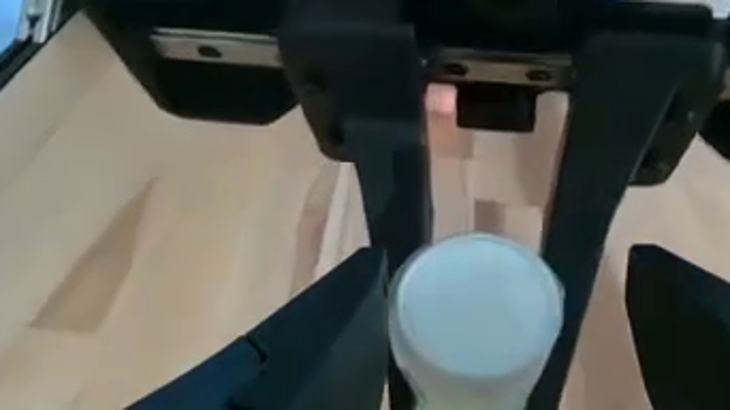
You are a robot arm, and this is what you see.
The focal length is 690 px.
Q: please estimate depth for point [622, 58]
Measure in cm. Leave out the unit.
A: 13.2
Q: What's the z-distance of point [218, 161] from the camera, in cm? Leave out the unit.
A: 44.1
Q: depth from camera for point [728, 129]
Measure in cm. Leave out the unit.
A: 16.3
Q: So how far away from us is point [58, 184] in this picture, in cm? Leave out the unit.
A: 41.5
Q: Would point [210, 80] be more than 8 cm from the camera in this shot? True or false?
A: True.
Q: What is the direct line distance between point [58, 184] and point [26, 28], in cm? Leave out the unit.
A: 17.6
